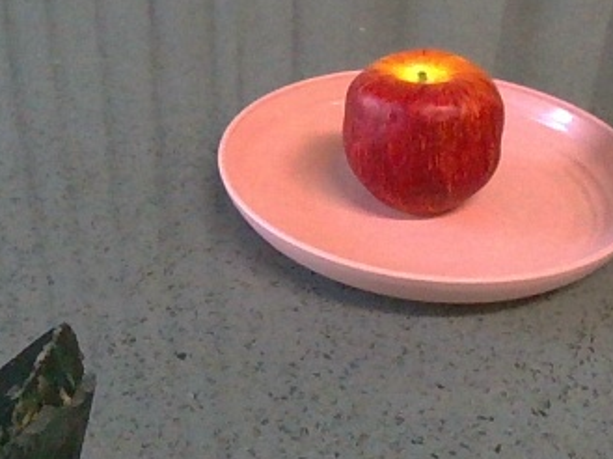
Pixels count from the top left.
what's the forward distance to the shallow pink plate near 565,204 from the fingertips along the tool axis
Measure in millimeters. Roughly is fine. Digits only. 218
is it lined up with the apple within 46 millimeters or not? No.
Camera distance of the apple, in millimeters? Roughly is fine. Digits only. 301
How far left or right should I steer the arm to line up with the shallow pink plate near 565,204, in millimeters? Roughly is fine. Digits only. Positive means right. 109
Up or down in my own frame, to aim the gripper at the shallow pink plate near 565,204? down
